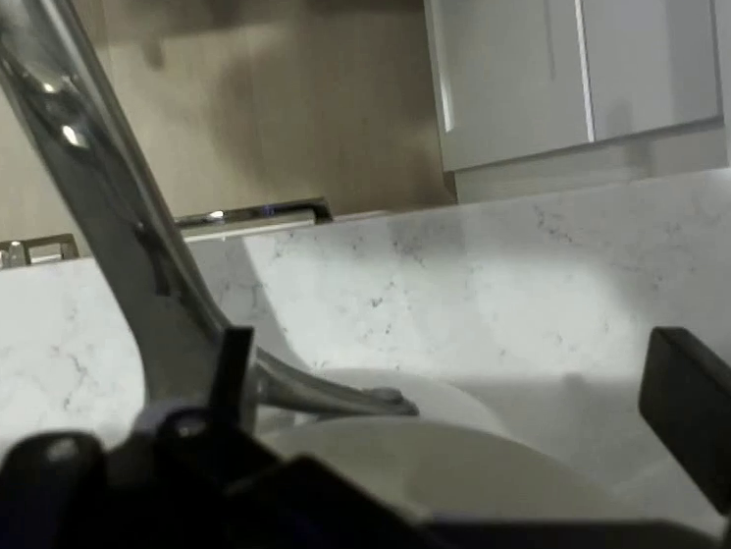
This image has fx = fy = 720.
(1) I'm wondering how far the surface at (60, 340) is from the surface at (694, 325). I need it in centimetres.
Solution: 26.5 centimetres
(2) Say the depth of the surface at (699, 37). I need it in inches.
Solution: 14.8 inches
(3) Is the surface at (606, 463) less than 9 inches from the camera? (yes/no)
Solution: No
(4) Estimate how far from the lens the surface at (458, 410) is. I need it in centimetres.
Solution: 30.2 centimetres
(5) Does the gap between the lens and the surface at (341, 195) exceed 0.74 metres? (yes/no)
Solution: Yes
